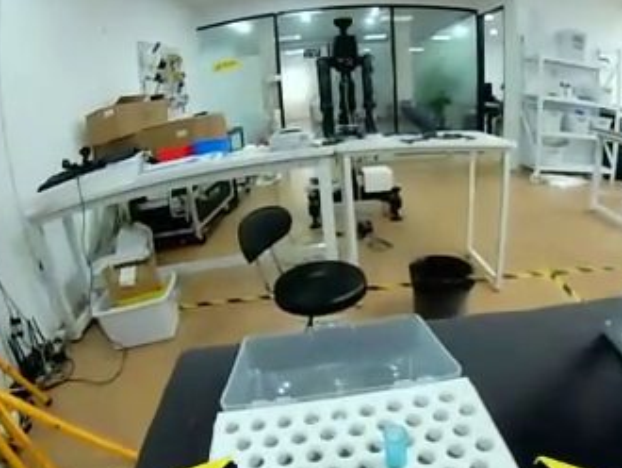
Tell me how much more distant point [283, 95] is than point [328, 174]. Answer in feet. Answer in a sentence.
The difference in camera distance, point [283, 95] minus point [328, 174], is 12.7ft.
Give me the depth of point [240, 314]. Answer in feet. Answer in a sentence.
The distance from the camera to point [240, 314] comes out to 6.3ft.
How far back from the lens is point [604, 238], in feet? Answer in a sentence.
Point [604, 238] appears at a camera distance of 7.6ft.
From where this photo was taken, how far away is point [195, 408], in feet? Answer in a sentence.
Point [195, 408] has a depth from the camera of 0.9ft.
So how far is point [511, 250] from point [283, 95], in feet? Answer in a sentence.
Measured point to point, point [511, 250] and point [283, 95] are 13.8ft apart.
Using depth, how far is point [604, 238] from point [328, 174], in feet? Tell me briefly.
Straight-line distance, point [604, 238] to point [328, 174]: 6.9ft.
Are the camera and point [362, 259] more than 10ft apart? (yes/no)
no
